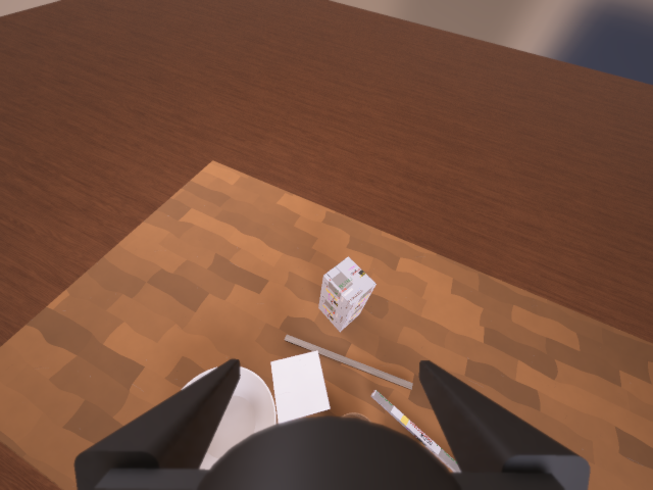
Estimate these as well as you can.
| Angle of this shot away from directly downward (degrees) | 33 |
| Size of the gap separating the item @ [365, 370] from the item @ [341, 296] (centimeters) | 4 |
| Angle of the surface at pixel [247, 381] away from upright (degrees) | 30 |
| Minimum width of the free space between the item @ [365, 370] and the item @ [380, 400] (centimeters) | 2 |
